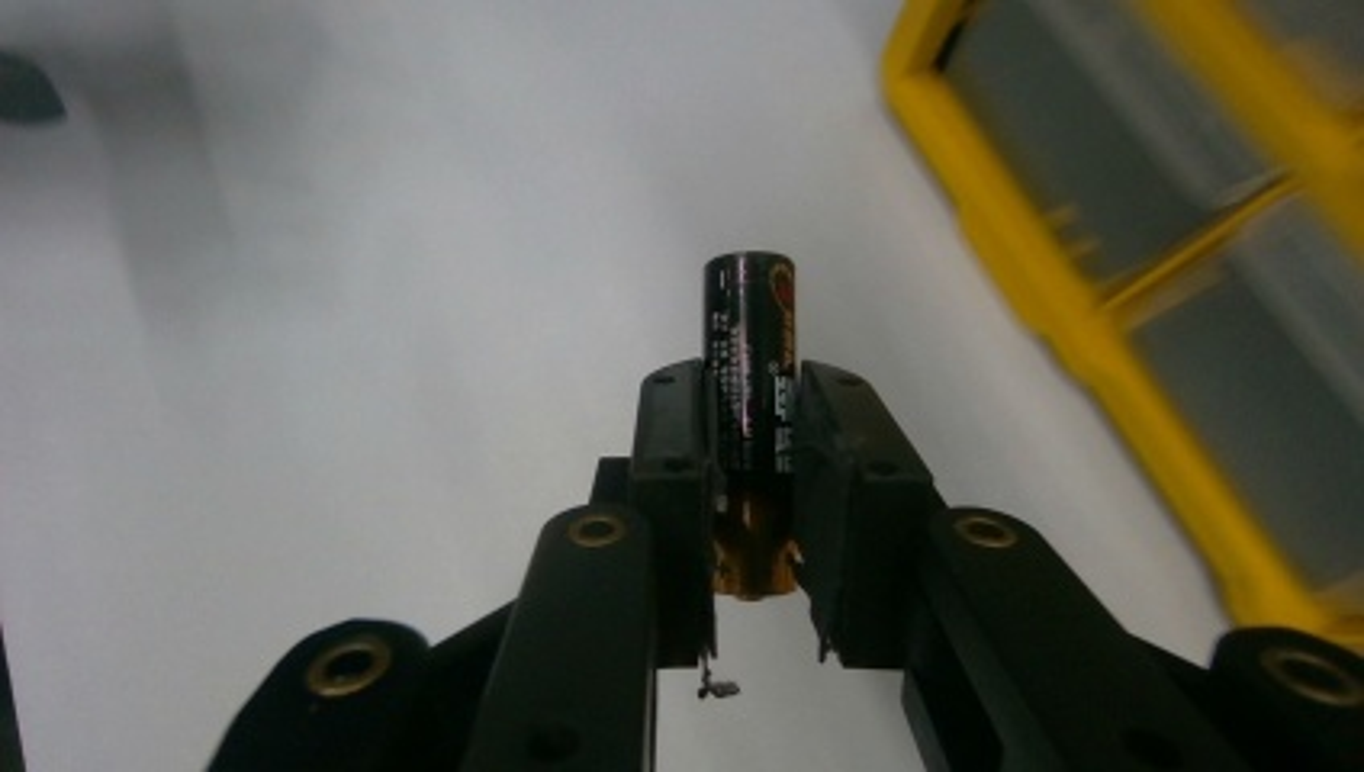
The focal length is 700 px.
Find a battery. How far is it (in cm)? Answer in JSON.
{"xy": [751, 278], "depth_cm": 9.4}
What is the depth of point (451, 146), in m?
0.293
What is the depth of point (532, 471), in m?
0.251
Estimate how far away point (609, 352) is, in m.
0.268
